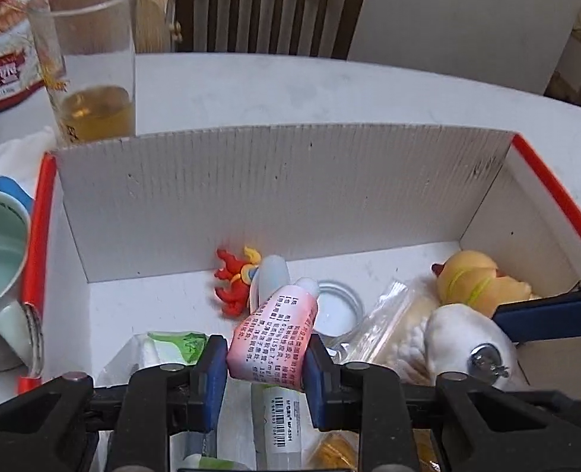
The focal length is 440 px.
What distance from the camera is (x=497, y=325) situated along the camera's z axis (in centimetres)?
17.8

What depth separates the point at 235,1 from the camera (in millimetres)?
955

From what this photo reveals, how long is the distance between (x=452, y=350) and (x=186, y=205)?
0.153 meters

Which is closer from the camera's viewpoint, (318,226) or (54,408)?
(54,408)

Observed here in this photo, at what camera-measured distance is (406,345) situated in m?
0.218

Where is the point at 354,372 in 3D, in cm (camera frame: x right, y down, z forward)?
(1.6, 3.4, 10.8)

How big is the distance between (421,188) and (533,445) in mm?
228

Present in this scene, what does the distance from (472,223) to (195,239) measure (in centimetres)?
20.2

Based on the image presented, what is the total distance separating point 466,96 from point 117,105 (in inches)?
16.38

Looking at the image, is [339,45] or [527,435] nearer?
[527,435]

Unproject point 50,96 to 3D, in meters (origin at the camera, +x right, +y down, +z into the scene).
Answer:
(-0.162, -0.096, 0.262)

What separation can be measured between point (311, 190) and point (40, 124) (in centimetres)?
27.6

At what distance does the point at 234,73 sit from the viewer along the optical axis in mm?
456

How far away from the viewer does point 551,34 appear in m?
1.195

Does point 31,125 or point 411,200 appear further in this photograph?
point 31,125

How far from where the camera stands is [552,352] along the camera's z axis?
238mm

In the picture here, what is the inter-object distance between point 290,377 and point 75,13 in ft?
0.743

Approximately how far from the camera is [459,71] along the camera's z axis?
50.22 inches

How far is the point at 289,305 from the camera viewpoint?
0.521ft

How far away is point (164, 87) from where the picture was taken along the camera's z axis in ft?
1.384

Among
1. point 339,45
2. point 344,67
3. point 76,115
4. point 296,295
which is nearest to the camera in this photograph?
point 296,295

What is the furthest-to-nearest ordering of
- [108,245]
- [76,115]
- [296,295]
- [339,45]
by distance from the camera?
[339,45] > [76,115] > [108,245] > [296,295]

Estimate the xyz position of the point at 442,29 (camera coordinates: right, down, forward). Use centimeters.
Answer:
(45.2, -60.1, 115.3)
